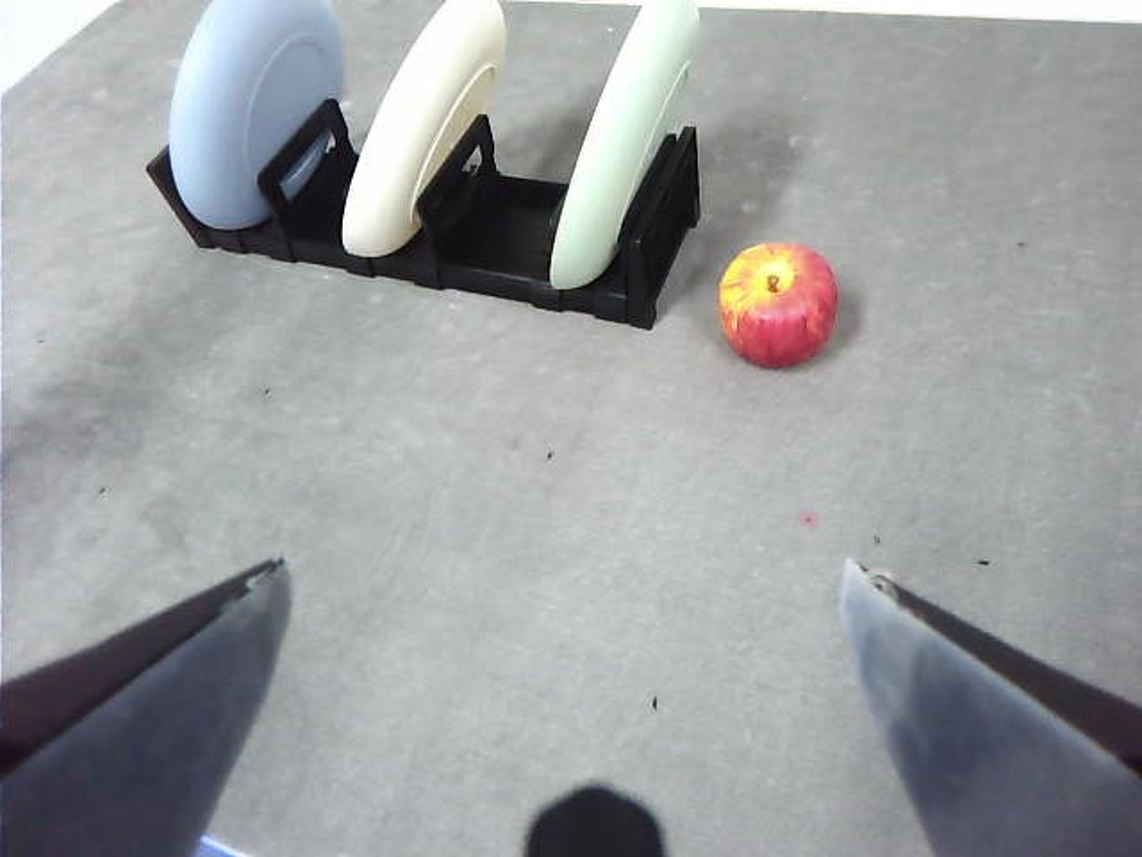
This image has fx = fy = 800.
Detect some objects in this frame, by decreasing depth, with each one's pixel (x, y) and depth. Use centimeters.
blue plate: [250, 72]; 51.8 cm
red apple: [777, 300]; 46.6 cm

